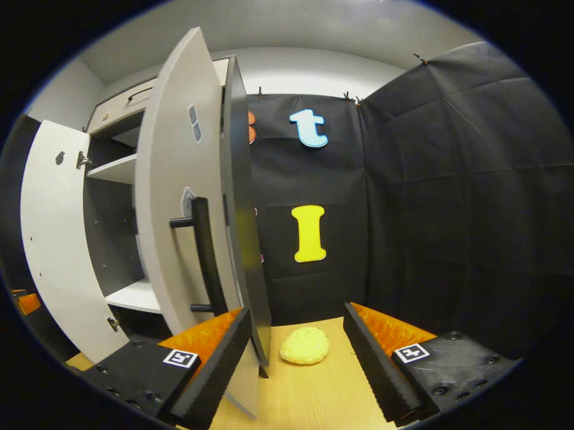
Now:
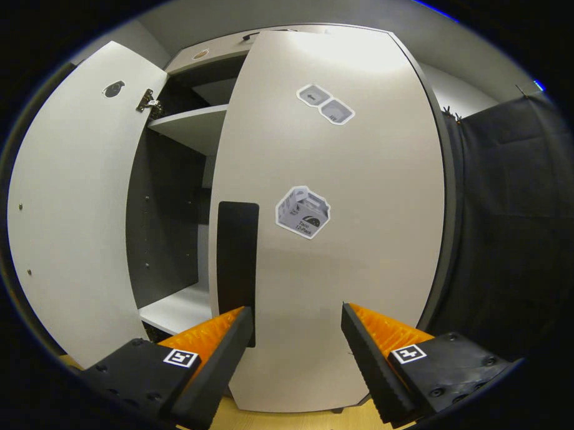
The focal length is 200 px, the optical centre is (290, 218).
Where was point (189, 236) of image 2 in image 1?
[130, 243]
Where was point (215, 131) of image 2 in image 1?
[126, 171]
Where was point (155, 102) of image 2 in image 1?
[86, 159]
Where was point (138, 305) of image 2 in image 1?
[104, 294]
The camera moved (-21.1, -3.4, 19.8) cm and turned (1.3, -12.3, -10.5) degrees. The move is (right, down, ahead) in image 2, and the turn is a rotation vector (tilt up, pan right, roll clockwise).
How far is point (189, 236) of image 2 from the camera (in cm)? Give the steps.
Same point in image 1: (130, 243)
Lens distortion: too large to triangulate
Depth by eye ≈ 50.8 cm
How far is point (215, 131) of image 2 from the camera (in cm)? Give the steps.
Same point in image 1: (126, 171)
Lens distortion: too large to triangulate
Depth by eye ≈ 35.5 cm
